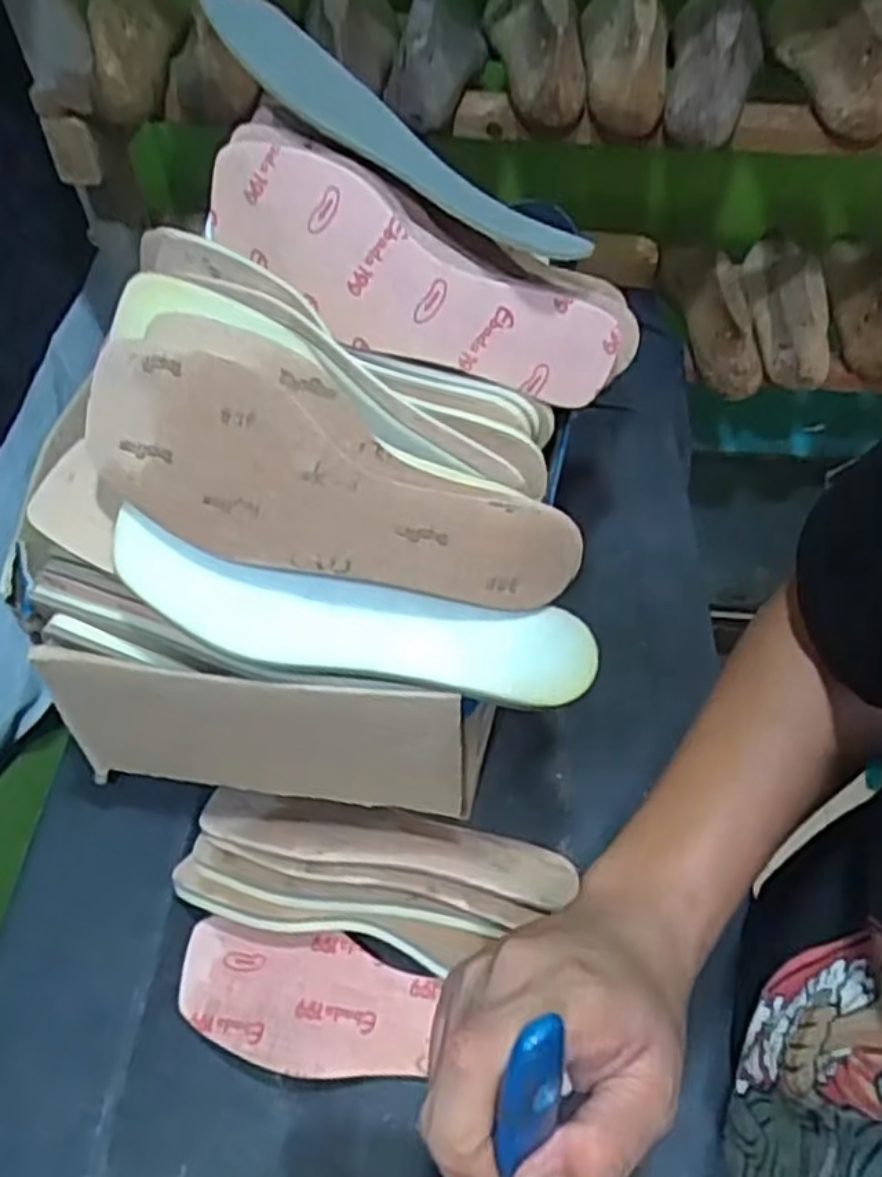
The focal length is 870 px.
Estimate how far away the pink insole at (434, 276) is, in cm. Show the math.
Opposite edges: (213, 173), (606, 387)
Actual size ≈ 24.8 cm
Apparent size = √((606 − 213)² + (387 − 173)²) = 447 px
Distance from the camera = focal length × actual size / apparent size = 870 × 24.8 / 447 = 48.3 cm
